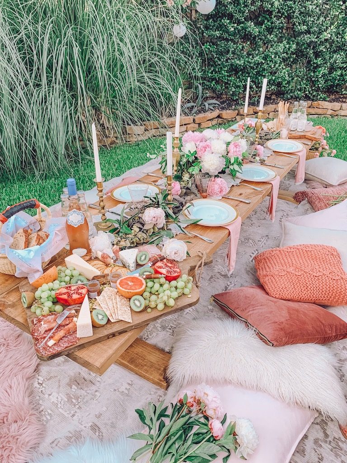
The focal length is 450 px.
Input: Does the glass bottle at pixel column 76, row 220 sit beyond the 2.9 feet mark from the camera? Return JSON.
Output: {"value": true}
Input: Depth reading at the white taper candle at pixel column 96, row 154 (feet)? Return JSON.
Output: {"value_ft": 5.7}
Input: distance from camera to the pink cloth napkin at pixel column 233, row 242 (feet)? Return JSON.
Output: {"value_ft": 6.8}
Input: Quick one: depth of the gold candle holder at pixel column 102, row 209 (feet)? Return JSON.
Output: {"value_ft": 6.2}
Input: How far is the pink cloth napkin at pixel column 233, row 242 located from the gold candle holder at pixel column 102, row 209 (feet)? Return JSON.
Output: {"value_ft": 2.0}
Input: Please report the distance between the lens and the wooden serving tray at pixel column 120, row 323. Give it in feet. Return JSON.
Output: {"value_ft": 4.7}
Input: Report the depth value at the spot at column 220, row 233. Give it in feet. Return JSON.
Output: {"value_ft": 6.4}
